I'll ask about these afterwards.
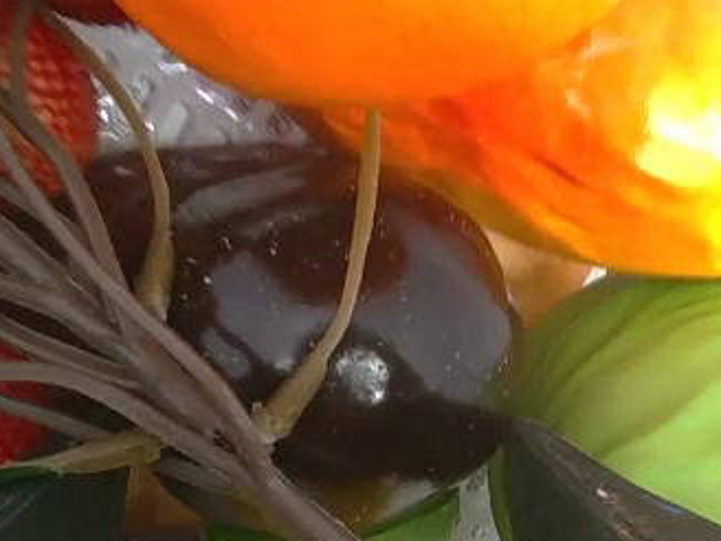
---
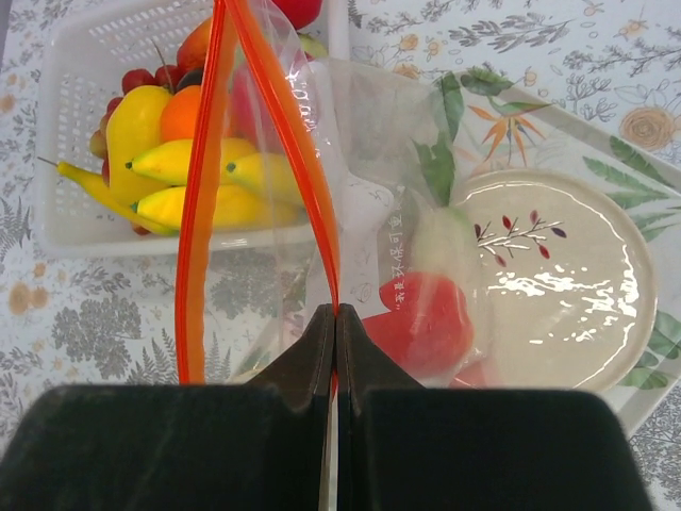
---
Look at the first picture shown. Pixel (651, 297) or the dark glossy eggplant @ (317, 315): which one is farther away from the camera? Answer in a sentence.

When pixel (651, 297) and the dark glossy eggplant @ (317, 315) are compared by camera distance, the farther is pixel (651, 297).

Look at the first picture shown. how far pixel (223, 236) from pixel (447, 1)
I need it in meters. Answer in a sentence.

Taking depth into account, pixel (223, 236) and pixel (447, 1) are 0.043 m apart.

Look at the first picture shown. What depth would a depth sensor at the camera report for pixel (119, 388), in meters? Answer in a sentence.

The distance from the camera to pixel (119, 388) comes out to 0.099 m.

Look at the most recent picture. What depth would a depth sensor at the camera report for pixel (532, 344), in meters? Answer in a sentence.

Measured from the camera, pixel (532, 344) is 0.352 m away.

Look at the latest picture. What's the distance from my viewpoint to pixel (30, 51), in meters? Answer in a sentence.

The picture puts pixel (30, 51) at a depth of 0.625 m.

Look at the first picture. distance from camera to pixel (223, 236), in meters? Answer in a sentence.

The estimated depth of pixel (223, 236) from the camera is 0.111 m.

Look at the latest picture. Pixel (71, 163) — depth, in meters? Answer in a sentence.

Pixel (71, 163) lies at roughly 0.459 m from the camera.

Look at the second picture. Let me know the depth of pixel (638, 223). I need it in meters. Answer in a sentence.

Measured from the camera, pixel (638, 223) is 0.343 m away.

